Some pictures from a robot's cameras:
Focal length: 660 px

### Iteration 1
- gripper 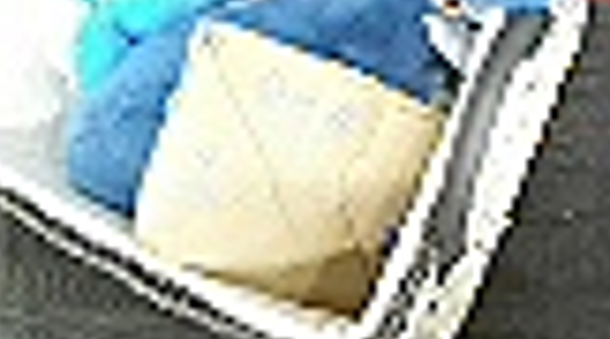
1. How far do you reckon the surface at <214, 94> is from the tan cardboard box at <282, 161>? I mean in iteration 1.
5.3 cm.
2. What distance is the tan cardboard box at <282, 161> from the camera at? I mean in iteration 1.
36.3 cm.

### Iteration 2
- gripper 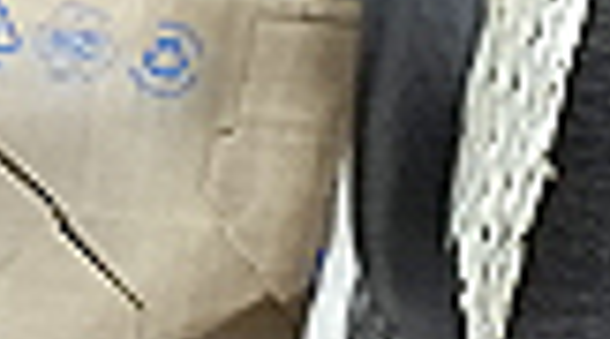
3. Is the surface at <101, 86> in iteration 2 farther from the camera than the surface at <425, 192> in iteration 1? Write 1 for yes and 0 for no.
0
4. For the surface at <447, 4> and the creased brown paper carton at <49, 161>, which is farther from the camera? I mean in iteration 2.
The creased brown paper carton at <49, 161>.
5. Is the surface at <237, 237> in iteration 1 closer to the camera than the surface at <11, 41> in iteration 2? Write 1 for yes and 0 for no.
0
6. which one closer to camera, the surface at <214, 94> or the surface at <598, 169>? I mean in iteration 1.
The surface at <214, 94>.
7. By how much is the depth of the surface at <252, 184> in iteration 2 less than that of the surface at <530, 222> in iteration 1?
28.4 cm.
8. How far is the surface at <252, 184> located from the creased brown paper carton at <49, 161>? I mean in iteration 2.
5.3 cm.
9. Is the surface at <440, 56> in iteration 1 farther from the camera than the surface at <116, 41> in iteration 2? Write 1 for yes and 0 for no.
1
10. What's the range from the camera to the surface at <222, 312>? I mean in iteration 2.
19.7 cm.
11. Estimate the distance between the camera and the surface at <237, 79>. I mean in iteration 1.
34.4 cm.
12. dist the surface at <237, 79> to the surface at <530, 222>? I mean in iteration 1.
24.5 cm.
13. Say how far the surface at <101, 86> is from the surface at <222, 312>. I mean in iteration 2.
7.6 cm.
